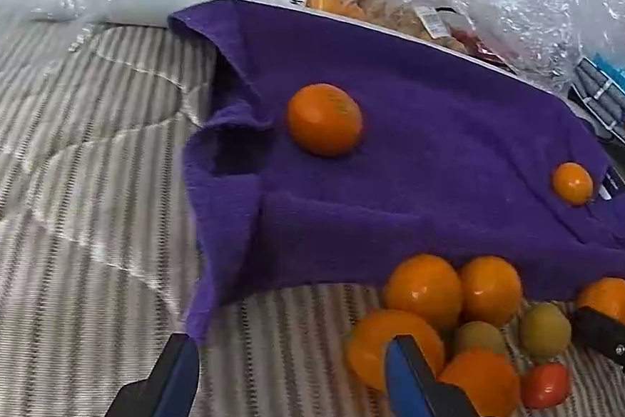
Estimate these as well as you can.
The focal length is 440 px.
Operator: Taking the top-left corner as the origin, which would have the minimum y pixel coordinate, the orange fruit located at (324, 118) or the big orange located at (610, 295)?
Robot: the orange fruit
Operator: True or false: from the camera, it is false that the orange fruit located at (324, 118) is left of the big orange located at (610, 295)?
Robot: false
Operator: Which half of the photo could you skip when looking for the part of the purple towel located at (451, 166), right or left?
Robot: left
Operator: If the image were cropped to keep only x >= width / 2, would the yellow-green fruit located at (546, 330) be cut out?
Robot: no
Operator: Putting the orange fruit located at (324, 118) and the yellow-green fruit located at (546, 330) in a lunchbox without changing their sideways order in the image, on which side does the orange fruit located at (324, 118) end up: left or right?
Robot: left
